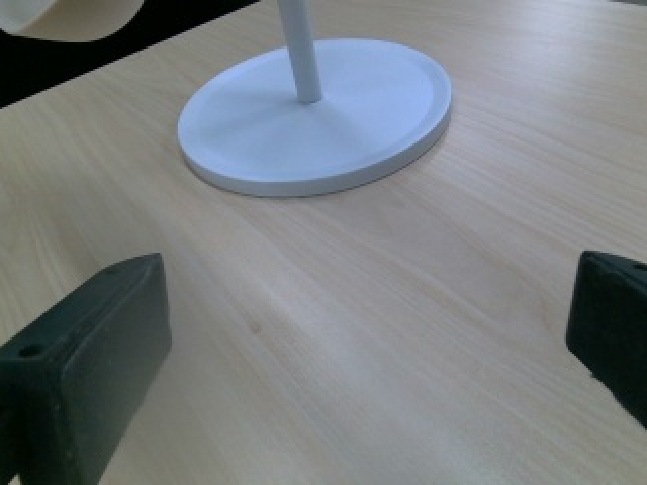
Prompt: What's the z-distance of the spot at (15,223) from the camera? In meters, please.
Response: About 0.303 m.

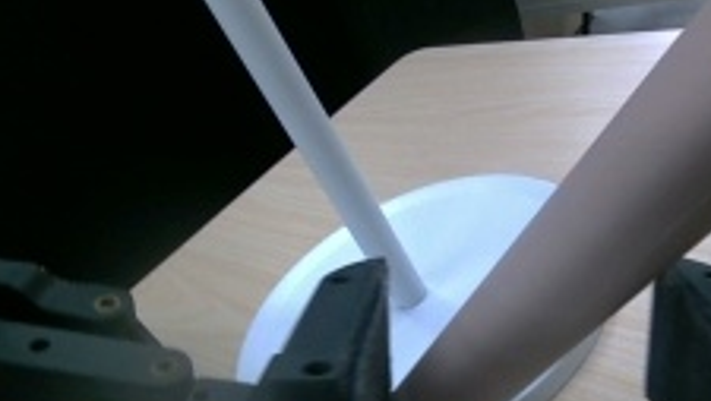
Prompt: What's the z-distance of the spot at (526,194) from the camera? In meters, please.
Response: About 0.383 m.

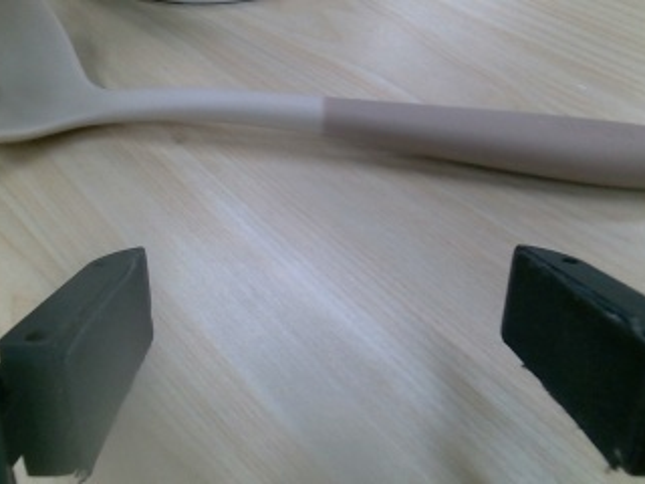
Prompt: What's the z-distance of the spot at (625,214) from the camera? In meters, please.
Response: About 0.149 m.

